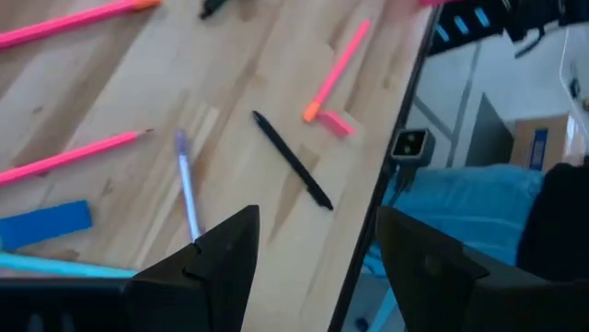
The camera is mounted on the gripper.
The up/down offset of the blue eraser from the tool axis, in the gripper frame, is 0.05 meters down.
According to the wrist camera, the pink pencil @ <51, 27> sits relative to the claw's center line at 0.08 meters up.
With the gripper as reference, the blue eraser sits to the left.
I need to move sideways to line up with the pink pencil @ <51, 27>, and the move is 0.19 meters to the left.
